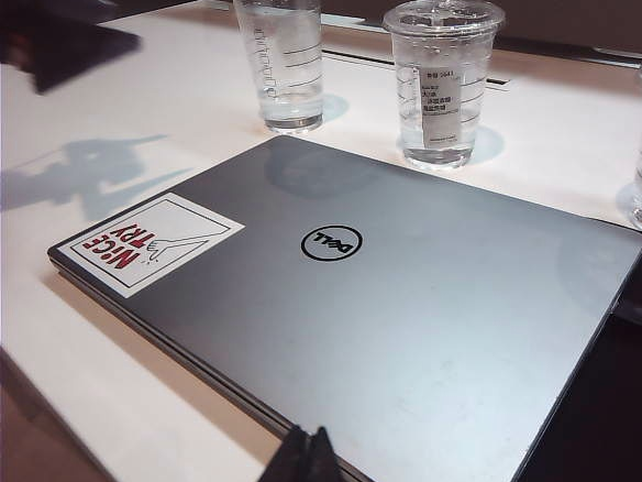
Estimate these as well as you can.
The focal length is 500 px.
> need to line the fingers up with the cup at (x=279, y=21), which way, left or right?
Left
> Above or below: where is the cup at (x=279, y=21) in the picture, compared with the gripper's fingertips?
Above
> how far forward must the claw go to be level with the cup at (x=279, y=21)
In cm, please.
43.4cm
